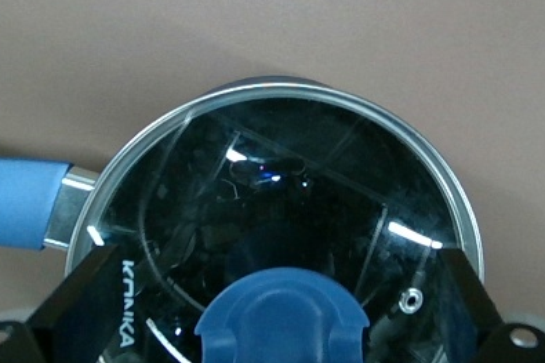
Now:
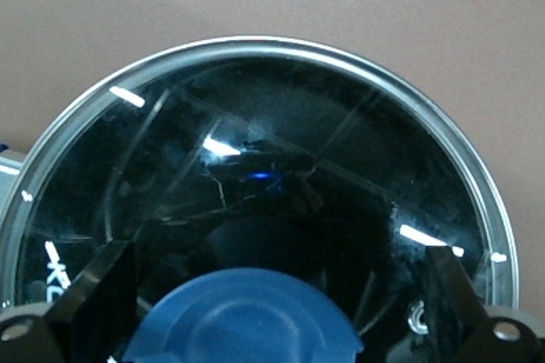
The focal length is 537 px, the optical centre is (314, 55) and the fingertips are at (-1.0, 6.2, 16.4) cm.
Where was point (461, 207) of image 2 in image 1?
[441, 216]
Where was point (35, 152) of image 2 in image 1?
[106, 173]
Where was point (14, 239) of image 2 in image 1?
[88, 239]
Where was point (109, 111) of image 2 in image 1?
[161, 140]
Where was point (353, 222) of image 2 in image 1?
[353, 222]
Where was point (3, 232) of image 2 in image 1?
[80, 234]
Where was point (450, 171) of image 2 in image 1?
[432, 185]
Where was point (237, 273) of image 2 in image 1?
[275, 271]
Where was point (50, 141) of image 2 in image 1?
[117, 165]
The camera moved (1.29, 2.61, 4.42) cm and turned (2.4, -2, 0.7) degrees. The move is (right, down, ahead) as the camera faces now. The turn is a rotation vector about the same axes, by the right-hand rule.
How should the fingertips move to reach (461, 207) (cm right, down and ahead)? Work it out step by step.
Same point in image 1: (441, 216)
Lens distortion: small
Corrected for the turn = (441, 216) rotated by (-2.4, 2, -0.7) degrees = (465, 241)
Parallax in y = 241 - 207 = 34 px
Pixels from centre = 241 - 55 = 186 px
Depth = (focal length × move down - pixels from centre × move ahead) / parallax = (537 × 2.61 - 186 × 4.42) / 34 = (1401.57 - 822.12) / 34 = 579.45 / 34 = 17.0 cm
Right of the camera = (x - centre x) × depth / focal length = (461 - 314) × 17.0 / 537 = 4.7 cm
Down from the camera = (y - centre y) × depth / focal length = (207 - 55) × 17.0 / 537 = 4.8 cm
Offset = (right, down, depth) - fingertips = (4.7, 4.8, 17.0) - (-1.0, 6.2, 16.4) = (5.7, -1.4, 0.6) cm
Between the fingers? no
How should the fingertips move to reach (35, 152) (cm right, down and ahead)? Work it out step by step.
Same point in image 1: (106, 173)
Lens distortion: small
Corrected for the turn = (106, 173) rotated by (-2.4, 2, -0.7) degrees = (127, 198)
Parallax in x = 127 - 35 = 92 px
Pixels from centre = 127 - 314 = -187 px
Depth = (focal length × move right - pixels from centre × move ahead) / parallax = (537 × 1.29 - (-187) × 4.42) / 92 = (692.73 - (-826.54)) / 92 = 1519.27 / 92 = 16.5 cm
Right of the camera = (x - centre x) × depth / focal length = (35 - 314) × 16.5 / 537 = -8.6 cm
Down from the camera = (y - centre y) × depth / focal length = (152 - 55) × 16.5 / 537 = 3.0 cm
Offset = (right, down, depth) - fingertips = (-8.6, 3.0, 16.5) - (-1.0, 6.2, 16.4) = (-7.6, -3.2, 0.1) cm
Between the fingers? no
